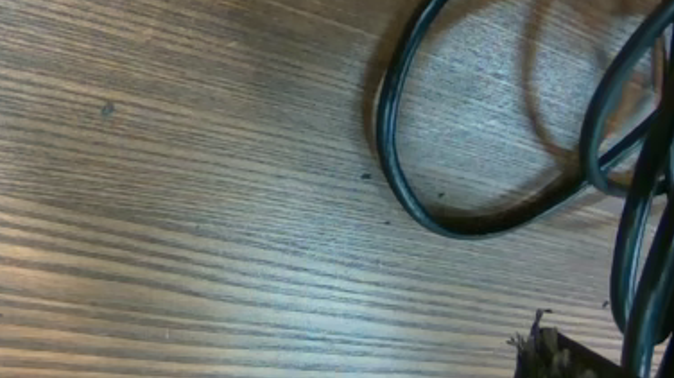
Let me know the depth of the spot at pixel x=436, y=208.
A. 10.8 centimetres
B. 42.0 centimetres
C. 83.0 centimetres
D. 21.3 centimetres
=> D. 21.3 centimetres
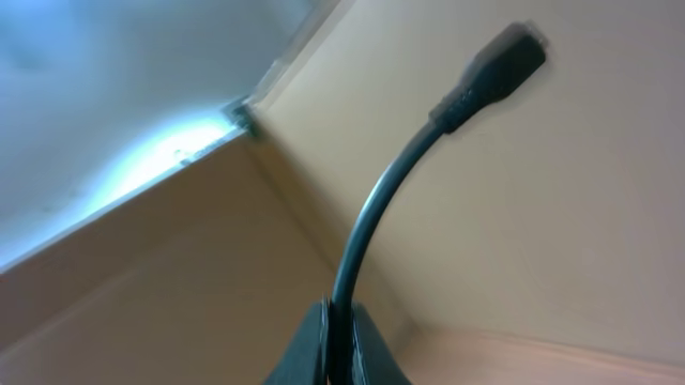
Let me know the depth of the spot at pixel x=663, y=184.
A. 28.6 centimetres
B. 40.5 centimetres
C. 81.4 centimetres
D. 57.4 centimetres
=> B. 40.5 centimetres
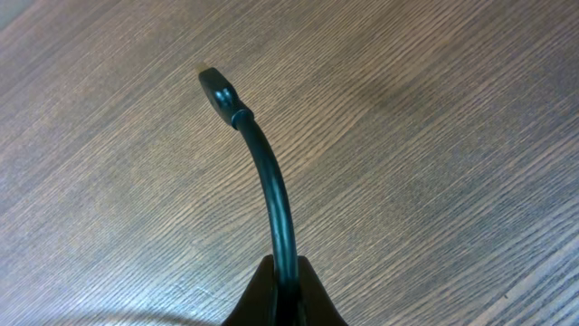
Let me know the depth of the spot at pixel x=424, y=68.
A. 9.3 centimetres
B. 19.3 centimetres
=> B. 19.3 centimetres
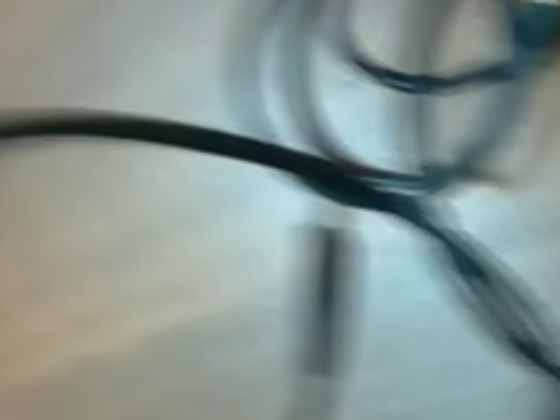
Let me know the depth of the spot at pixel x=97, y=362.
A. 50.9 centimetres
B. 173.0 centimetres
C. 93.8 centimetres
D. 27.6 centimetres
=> A. 50.9 centimetres
